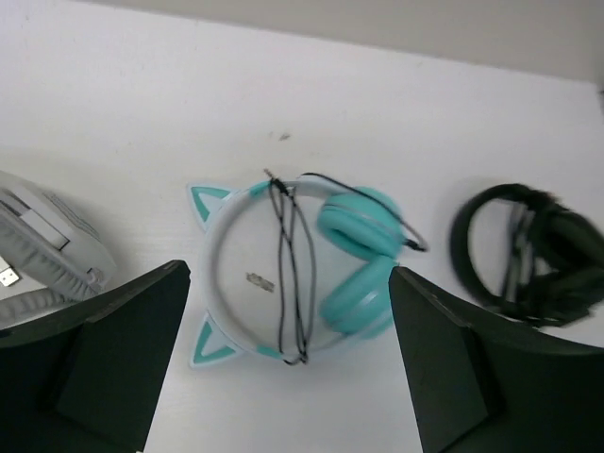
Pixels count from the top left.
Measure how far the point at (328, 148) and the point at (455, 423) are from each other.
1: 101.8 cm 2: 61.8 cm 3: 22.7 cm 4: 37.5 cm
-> 4
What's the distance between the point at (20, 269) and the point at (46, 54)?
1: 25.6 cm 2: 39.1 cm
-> 1
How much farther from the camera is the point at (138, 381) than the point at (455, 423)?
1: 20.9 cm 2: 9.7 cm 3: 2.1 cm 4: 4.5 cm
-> 3
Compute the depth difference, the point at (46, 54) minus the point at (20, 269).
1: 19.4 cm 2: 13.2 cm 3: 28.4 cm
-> 2
